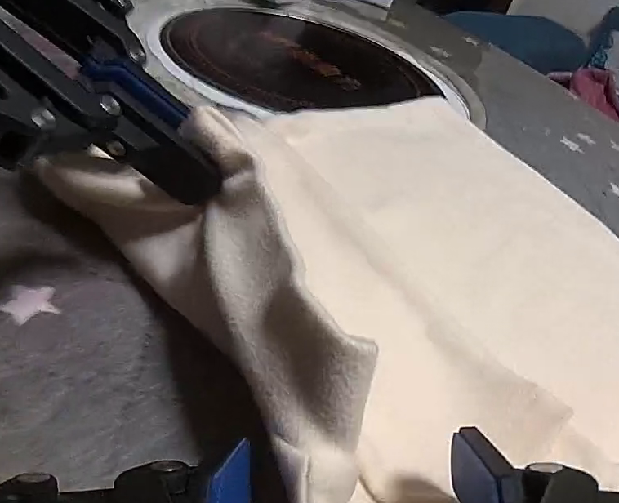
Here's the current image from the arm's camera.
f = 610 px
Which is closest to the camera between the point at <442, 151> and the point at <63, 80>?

point at <63, 80>

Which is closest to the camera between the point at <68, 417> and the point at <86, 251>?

point at <68, 417>

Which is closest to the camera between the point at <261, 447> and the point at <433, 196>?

point at <261, 447>

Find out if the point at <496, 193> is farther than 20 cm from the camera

yep

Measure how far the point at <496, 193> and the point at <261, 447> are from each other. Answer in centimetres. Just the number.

23.8

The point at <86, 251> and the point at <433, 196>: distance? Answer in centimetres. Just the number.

19.0

